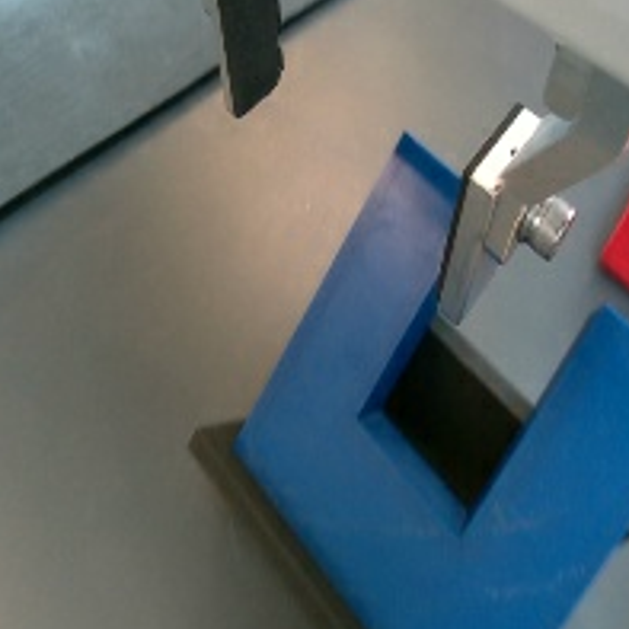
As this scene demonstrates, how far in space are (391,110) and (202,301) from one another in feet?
0.499

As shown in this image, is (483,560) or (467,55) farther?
(467,55)

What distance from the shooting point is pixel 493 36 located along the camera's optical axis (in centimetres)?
34.8

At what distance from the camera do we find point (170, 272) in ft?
0.790

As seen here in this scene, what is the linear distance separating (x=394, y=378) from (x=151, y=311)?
0.388 ft

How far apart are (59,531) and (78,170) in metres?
0.144

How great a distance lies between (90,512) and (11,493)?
1.23 inches

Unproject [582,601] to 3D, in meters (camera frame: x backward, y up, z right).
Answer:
(-0.191, -0.082, 0.102)

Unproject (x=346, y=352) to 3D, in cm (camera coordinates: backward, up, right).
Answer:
(-16.0, -0.9, 1.0)

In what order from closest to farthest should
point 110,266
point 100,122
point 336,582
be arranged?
1. point 336,582
2. point 110,266
3. point 100,122

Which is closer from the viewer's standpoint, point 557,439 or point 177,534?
point 557,439

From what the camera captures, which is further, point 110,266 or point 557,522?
point 110,266

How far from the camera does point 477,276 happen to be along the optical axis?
127mm

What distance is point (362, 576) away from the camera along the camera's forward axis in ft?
0.507

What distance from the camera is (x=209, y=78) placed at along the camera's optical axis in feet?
0.997

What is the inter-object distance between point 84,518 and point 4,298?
9.2 centimetres

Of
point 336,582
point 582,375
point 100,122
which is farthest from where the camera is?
point 100,122

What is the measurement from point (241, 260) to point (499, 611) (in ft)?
0.530

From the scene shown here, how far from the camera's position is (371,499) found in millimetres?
155

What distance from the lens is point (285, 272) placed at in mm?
246

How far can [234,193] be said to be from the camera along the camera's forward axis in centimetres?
26.6

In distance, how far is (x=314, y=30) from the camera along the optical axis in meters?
0.334

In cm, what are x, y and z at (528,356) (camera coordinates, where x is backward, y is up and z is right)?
(-23.7, -1.5, 10.2)
